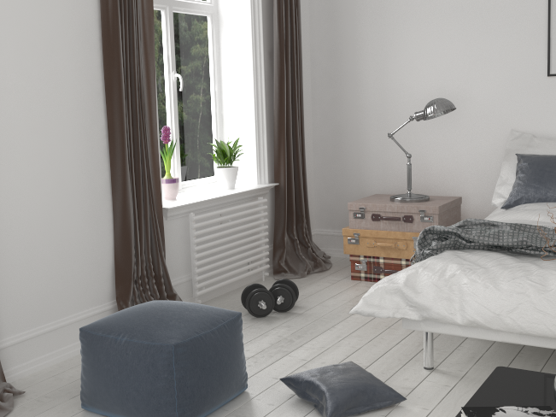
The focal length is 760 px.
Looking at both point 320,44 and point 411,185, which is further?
point 320,44

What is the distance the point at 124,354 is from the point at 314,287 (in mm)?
2409

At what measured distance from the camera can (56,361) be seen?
380 centimetres

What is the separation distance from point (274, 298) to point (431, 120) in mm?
1990

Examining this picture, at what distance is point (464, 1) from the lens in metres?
5.45

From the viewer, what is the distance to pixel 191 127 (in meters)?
5.35

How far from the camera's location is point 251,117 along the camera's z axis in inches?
216

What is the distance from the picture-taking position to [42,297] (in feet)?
12.2

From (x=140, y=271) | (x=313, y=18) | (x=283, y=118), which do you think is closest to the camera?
(x=140, y=271)

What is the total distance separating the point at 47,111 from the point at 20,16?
0.47m

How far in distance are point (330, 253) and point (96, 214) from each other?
8.64 ft

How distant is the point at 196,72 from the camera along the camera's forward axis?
538 centimetres

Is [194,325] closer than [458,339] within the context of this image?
Yes

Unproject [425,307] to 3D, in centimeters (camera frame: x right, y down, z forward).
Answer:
(65, 43, 339)

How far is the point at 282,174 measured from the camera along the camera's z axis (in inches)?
219

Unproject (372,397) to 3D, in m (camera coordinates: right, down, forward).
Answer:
(0.39, 0.77, 3.13)

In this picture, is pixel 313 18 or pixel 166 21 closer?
pixel 166 21

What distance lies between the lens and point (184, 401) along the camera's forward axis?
9.68 ft

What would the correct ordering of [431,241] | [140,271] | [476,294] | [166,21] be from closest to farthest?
[476,294], [431,241], [140,271], [166,21]

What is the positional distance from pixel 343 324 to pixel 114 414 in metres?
1.67

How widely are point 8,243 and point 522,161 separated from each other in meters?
3.23

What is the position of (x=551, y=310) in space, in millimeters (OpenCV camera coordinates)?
(1102, 412, 3141)

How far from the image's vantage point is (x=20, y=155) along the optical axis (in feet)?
11.7
